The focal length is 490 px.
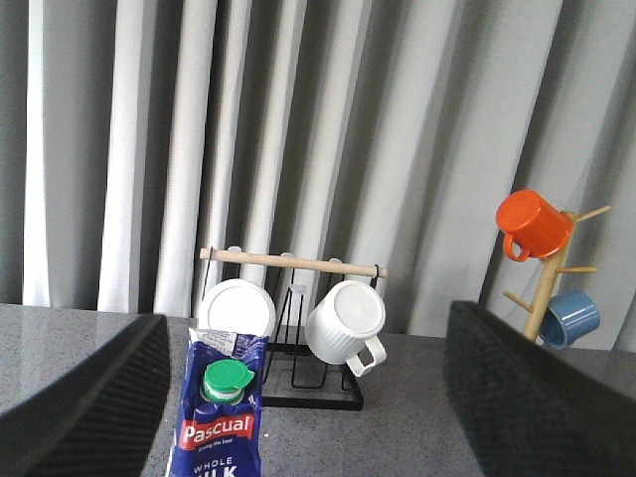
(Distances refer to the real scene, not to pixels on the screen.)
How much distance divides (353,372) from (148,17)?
1.775ft

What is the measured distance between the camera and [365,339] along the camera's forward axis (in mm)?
587

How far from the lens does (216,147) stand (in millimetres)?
714

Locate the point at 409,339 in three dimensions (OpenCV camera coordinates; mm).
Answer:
(161, 217, 863)

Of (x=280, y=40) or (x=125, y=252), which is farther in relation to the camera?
(x=125, y=252)

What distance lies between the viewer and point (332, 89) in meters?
0.727

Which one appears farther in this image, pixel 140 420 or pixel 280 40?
pixel 280 40

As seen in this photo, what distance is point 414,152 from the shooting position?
0.774 metres

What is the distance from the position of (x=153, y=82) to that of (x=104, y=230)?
229 millimetres

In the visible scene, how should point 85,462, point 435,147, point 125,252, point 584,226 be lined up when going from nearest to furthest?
point 85,462, point 125,252, point 435,147, point 584,226

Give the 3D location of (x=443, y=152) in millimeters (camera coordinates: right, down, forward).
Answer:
(210, -108, 820)

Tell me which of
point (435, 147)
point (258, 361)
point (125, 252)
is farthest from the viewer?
point (435, 147)

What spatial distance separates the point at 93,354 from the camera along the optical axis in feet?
0.288

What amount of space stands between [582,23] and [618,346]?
1.996 feet

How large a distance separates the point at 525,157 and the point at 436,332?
0.350 meters

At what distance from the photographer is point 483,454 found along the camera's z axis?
0.093m

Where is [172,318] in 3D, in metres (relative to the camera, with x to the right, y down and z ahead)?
(-0.235, 0.164, 0.785)

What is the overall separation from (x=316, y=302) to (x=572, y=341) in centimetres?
39.5

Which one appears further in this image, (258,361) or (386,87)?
(386,87)

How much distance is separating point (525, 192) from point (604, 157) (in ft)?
0.938

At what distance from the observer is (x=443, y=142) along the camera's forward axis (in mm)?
816

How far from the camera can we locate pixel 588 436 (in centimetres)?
6.4

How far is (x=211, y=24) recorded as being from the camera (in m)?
0.662
